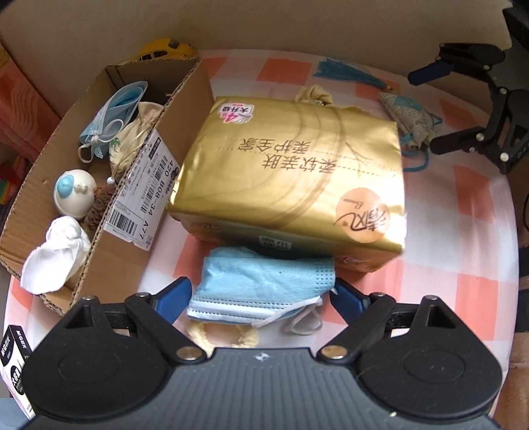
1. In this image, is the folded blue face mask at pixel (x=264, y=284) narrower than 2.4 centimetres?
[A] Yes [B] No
[B]
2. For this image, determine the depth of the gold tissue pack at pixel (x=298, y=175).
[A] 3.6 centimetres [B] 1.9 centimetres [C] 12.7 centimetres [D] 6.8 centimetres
[C]
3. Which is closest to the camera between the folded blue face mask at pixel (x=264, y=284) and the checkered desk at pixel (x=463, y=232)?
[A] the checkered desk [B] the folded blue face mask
[B]
